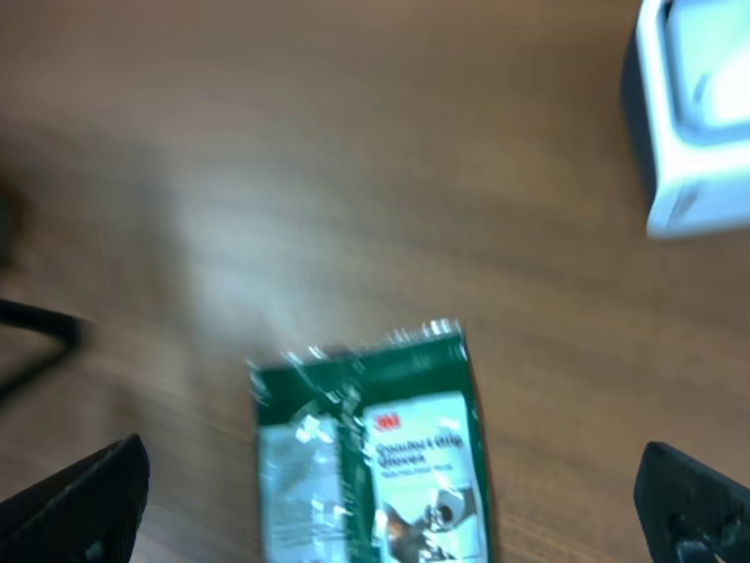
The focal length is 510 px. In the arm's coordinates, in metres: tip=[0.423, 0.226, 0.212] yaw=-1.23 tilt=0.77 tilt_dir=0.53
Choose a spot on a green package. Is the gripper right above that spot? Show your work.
Green package: at (374, 482)
Going straight down, the gripper lands at: (460, 457)
Offset right in the image ≈ -0.050 m
Offset up in the image ≈ -0.014 m
Image right, in the arm's axes = (cos(yaw), sin(yaw)) = (cos(-1.23), sin(-1.23)) = (0.334, -0.942)
Image up, in the arm's axes = (-sin(yaw), cos(yaw)) = (0.942, 0.334)
Move = offset right × image right + offset up × image up = -0.050 × (0.334, -0.942) + (-0.014) × (0.942, 0.334) = (-0.030, 0.042) m
Target = tip + move = (0.423, 0.226) + (-0.030, 0.042) = (0.393, 0.268) m
Length of the move = √((-0.030)² + 0.042²) = 0.052 m
Lined up (within 0.02 m)? 0.052 ≥ 0.02, so no
